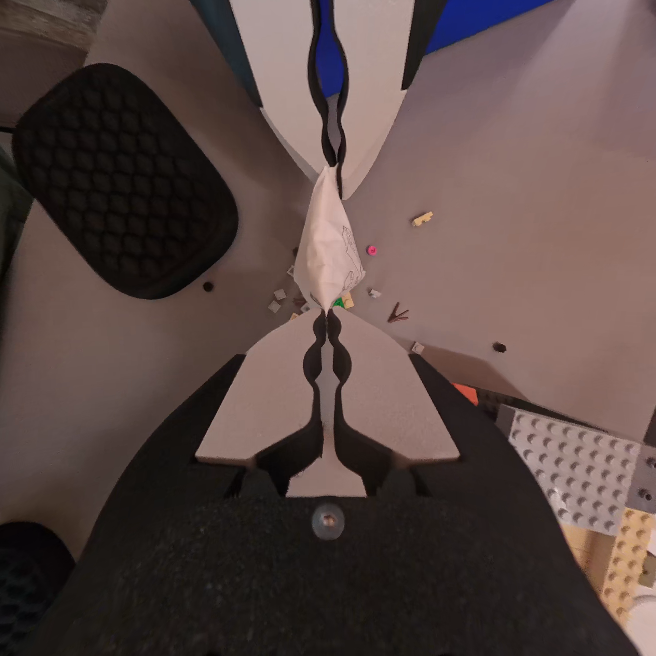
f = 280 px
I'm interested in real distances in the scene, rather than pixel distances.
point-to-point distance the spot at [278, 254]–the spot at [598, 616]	23.6 cm
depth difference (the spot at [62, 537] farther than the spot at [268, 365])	14.5 cm
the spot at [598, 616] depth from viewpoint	4.2 cm
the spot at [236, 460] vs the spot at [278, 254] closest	the spot at [236, 460]
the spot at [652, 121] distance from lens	23.2 cm
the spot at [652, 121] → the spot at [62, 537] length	61.3 cm
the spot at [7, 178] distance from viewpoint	23.0 cm
